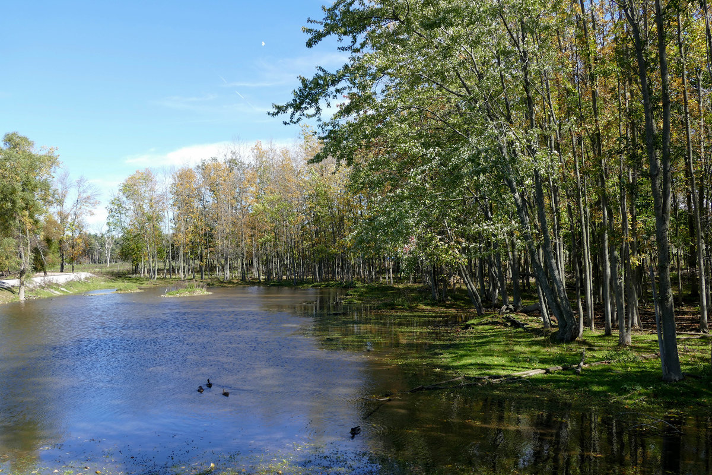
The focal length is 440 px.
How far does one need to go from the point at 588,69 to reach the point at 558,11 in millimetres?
3271

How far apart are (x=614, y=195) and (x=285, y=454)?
48.9ft

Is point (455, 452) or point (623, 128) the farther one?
point (623, 128)

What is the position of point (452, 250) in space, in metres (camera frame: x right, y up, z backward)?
(4.22, -0.56, -19.20)

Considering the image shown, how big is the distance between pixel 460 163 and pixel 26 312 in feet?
115

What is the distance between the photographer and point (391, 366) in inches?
588

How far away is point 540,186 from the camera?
15.4 meters

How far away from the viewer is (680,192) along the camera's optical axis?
82.3 ft

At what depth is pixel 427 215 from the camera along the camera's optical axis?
52.5 feet

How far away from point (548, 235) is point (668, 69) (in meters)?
7.54

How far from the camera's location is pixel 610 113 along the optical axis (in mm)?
16781

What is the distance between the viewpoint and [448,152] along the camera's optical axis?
1451 centimetres

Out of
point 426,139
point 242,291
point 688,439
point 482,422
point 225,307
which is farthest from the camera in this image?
point 242,291

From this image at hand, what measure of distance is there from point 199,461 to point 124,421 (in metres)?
3.64

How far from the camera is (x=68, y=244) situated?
68188 mm

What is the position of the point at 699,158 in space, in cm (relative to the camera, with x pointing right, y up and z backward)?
(1665, 381, -2130)

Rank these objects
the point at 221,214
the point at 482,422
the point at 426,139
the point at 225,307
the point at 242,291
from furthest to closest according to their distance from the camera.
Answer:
the point at 221,214
the point at 242,291
the point at 225,307
the point at 426,139
the point at 482,422

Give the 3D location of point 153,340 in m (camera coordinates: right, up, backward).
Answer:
(-10.24, -5.22, -22.25)

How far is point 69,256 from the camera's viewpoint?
2970 inches

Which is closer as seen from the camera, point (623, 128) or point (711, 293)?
point (623, 128)

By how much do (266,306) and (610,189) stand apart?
89.6 ft

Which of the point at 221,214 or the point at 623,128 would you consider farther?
the point at 221,214

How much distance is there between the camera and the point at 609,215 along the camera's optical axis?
1842 cm
